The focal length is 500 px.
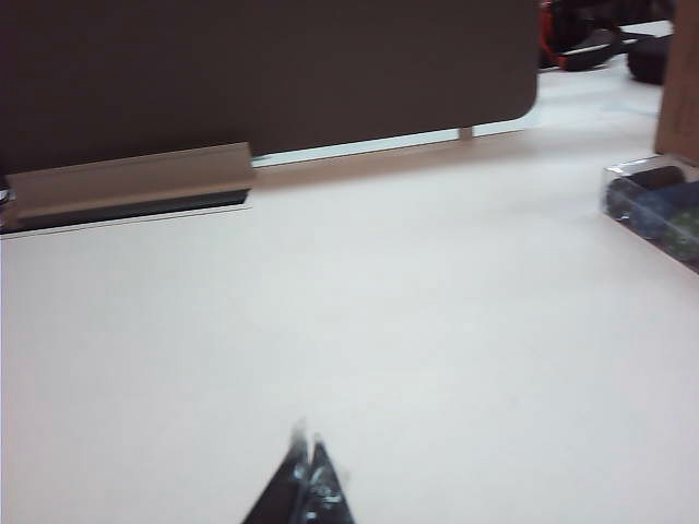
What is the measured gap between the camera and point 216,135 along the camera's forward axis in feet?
2.40

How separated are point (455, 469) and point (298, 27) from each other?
0.57m

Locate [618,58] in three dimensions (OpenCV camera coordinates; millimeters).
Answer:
(557, -428, 1057)

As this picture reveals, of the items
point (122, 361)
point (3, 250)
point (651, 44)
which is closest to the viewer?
point (122, 361)

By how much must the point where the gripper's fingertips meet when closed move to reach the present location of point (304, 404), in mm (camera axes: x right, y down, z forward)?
(-26, 61, 243)

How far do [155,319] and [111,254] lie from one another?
0.18 meters

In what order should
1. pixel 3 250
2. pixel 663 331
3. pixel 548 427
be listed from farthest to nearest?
1. pixel 3 250
2. pixel 663 331
3. pixel 548 427

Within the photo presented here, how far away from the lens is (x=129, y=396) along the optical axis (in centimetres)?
36.8

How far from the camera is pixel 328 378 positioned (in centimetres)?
35.6

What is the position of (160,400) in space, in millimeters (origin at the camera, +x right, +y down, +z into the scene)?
(-142, 101, 362)

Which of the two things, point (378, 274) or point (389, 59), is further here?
point (389, 59)

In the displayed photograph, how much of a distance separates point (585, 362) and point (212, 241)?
1.346 ft

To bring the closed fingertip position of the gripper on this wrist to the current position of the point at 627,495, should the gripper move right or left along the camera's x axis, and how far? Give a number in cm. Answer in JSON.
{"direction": "right", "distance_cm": 14.8}

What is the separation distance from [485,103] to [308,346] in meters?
0.49

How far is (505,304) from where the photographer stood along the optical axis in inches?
15.87

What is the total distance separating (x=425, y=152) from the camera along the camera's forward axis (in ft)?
2.42

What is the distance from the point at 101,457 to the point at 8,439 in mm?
83

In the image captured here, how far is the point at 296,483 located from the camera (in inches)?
3.27

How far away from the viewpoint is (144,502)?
28.9cm

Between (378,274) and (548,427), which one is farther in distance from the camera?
(378,274)

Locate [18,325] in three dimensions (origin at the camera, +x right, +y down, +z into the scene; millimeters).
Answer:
(-322, 63, 476)

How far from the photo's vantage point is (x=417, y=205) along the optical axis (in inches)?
23.00

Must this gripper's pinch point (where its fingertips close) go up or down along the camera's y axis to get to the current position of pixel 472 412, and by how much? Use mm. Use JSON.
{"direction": "down", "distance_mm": 58}

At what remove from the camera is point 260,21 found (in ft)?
2.10

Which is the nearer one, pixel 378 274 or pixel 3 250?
pixel 378 274

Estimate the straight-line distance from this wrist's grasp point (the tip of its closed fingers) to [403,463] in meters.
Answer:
0.21

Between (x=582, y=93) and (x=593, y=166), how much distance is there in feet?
1.15
